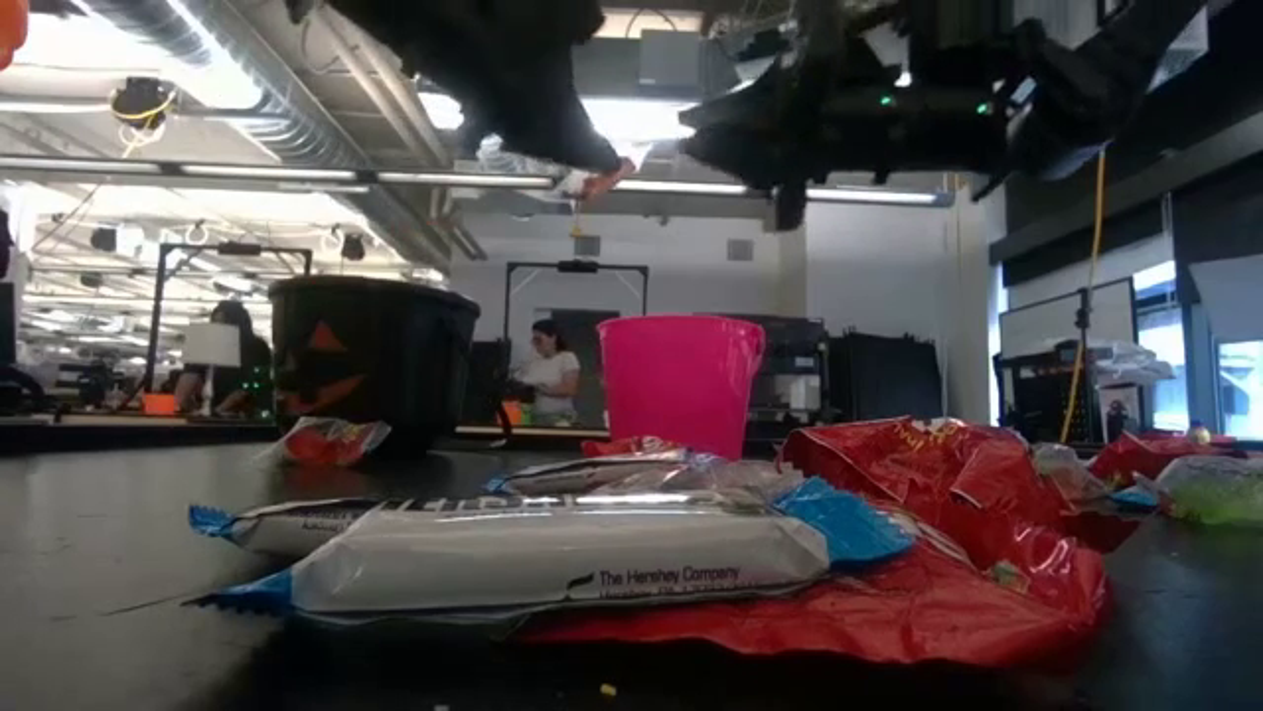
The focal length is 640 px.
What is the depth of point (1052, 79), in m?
0.389
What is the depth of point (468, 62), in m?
0.382
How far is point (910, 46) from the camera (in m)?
0.437
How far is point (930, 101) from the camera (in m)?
0.409
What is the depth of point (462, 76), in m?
0.386
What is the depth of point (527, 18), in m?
0.390
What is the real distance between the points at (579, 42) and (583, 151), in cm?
9.6
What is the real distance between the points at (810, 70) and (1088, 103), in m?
0.174
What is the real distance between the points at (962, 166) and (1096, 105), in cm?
7.6
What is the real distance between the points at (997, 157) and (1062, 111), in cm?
4.0
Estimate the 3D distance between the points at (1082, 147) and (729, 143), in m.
0.218
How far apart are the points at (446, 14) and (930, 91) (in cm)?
30.1
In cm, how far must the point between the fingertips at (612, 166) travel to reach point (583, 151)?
3.0
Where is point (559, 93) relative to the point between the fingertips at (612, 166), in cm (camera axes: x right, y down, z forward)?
-3.3, -3.5, -4.1
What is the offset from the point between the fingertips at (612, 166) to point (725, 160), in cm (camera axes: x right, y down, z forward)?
8.0, -0.6, 0.6
